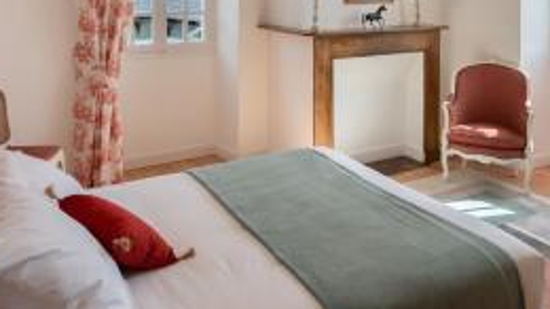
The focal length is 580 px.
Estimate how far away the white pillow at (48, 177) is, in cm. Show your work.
Edge pixels: (14, 151), (70, 194)
Real size ≈ 29.5 cm
Size in the image = √((70 - 14)² + (194 - 151)²) = 71 px
Distance = focal length × real size / size in the image = 580 × 29.5 / 71 = 241.0 cm
